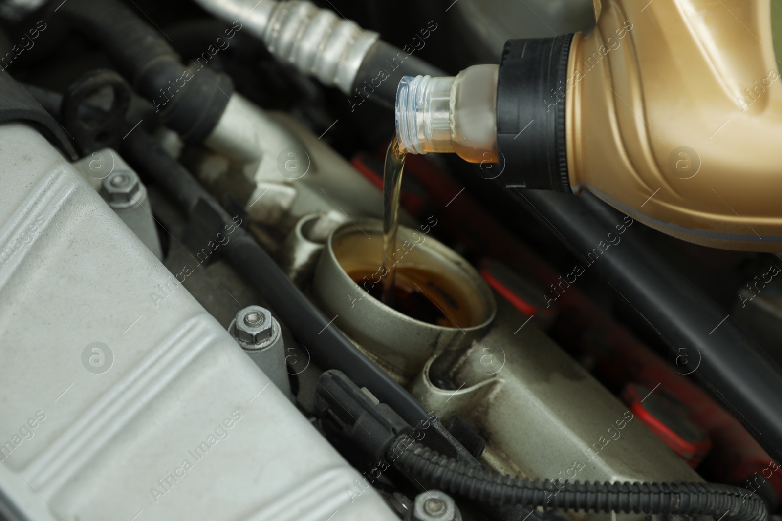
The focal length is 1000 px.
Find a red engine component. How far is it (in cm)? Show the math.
Location: (668, 422)
Endpoints: (627, 384), (705, 455)
Size in the image = sqrt((705 - 627)^2 + (455 - 384)^2) = 105 px
Real size ≈ 4.3 cm
Distance = focal length * real size / size in the image = 1000 * 4.3 / 105 = 41.0 cm
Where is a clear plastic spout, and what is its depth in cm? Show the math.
Location: (449, 114)
Endpoints: (396, 117), (496, 112)
Size in the image = sqrt((496 - 396)^2 + (117 - 112)^2) = 100 px
Real size ≈ 3.4 cm
Distance = focal length * real size / size in the image = 1000 * 3.4 / 100 = 34.0 cm
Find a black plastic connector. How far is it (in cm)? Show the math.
Location: (532, 114)
Endpoints: (532, 187), (534, 39)
Size in the image = sqrt((534 - 532)^2 + (187 - 39)^2) = 148 px
Real size ≈ 4.7 cm
Distance = focal length * real size / size in the image = 1000 * 4.7 / 148 = 31.8 cm
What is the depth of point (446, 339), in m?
0.385
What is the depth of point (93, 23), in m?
0.455
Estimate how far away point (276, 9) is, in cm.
43.1
